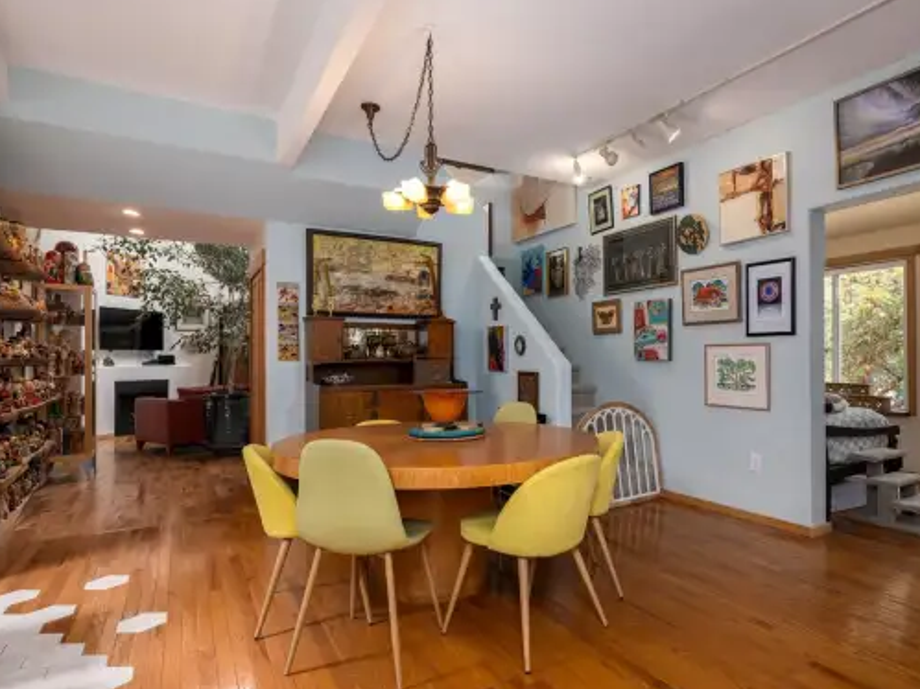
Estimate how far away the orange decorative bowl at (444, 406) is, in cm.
304.1
